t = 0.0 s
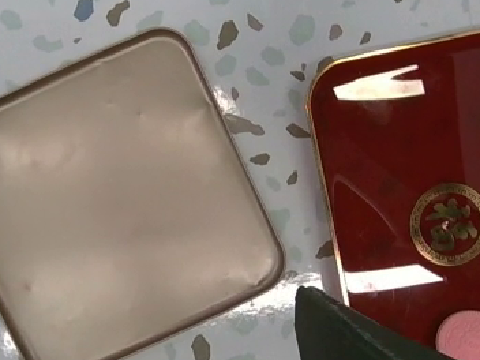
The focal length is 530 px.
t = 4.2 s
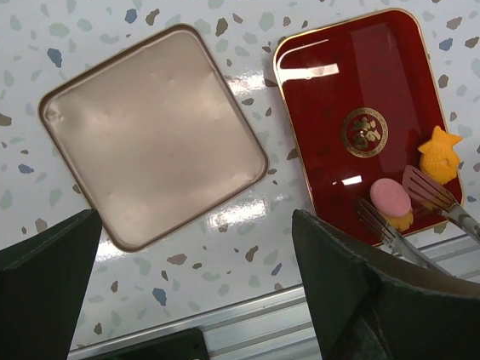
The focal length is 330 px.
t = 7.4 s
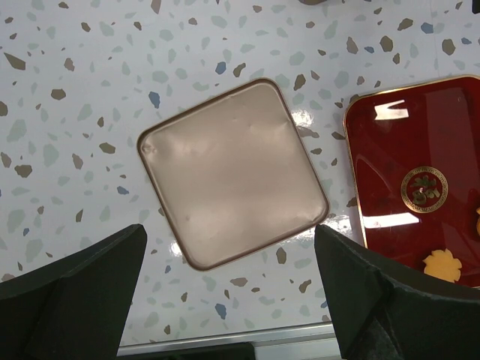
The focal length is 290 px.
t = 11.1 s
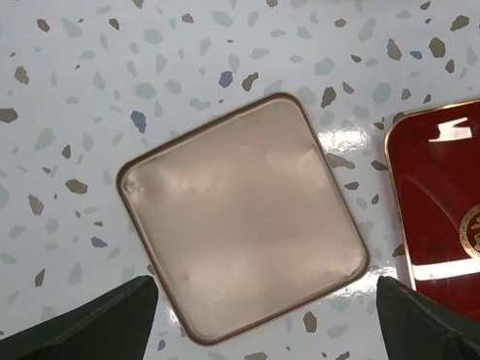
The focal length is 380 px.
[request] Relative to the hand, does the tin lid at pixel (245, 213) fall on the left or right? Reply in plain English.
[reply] The tin lid at pixel (245, 213)? left.
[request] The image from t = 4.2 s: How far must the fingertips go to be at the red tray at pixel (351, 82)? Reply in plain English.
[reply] It's 29 centimeters.
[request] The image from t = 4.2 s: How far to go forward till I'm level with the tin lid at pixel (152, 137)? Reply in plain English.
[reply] About 17 centimeters along the axis.
